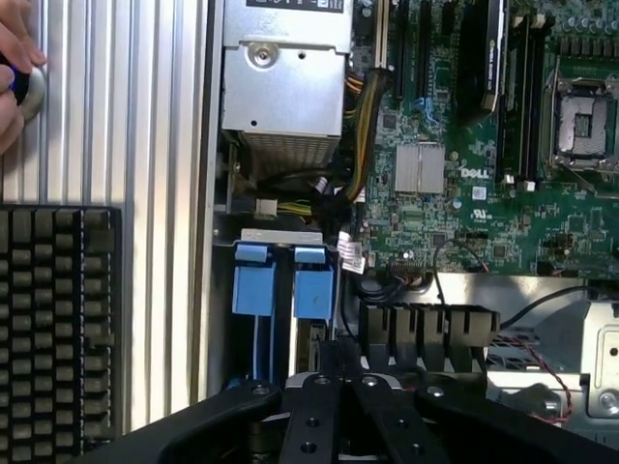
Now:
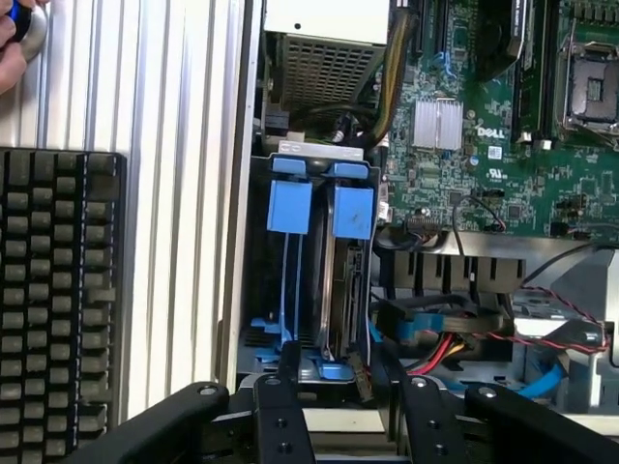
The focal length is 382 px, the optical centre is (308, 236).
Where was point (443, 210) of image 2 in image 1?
[427, 252]
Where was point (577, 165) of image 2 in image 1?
[565, 203]
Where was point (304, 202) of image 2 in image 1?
[266, 286]
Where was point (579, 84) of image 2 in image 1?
[566, 121]
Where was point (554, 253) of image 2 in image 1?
[539, 294]
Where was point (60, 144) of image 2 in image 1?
[60, 197]
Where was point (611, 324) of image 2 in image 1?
[587, 376]
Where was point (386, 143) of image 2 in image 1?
[362, 198]
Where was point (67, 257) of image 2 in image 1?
[67, 308]
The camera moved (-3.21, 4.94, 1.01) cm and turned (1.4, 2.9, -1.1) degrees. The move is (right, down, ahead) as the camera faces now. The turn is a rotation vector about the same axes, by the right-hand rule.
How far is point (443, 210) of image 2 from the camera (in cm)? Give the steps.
In image 1: (427, 252)
Lens distortion: small
Corrected for the turn = (427, 252) rotated by (-1.4, -2.9, 1.1) degrees = (406, 263)
Parallax in y = 263 − 210 = 53 px
Pixels from centre = 263 − 236 = 27 px
Depth = (focal length × move down − pixels from centre × move ahead) ÷ parallax = (382 × 4.94 − 27 × 1.01) ÷ 53 = (1887.08 − 27.27) ÷ 53 = 1859.81 ÷ 53 = 35.1 cm
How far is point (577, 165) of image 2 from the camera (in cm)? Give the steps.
In image 1: (565, 203)
Lens distortion: small
Corrected for the turn = (565, 203) rotated by (-1.4, -2.9, 1.1) degrees = (538, 218)
Parallax in y = 218 − 165 = 53 px
Pixels from centre = 218 − 236 = -18 px
Depth = (focal length × move down − pixels from centre × move ahead) ÷ parallax = (382 × 4.94 − (-18) × 1.01) ÷ 53 = (1887.08 − (-18.18)) ÷ 53 = 1905.26 ÷ 53 = 35.9 cm
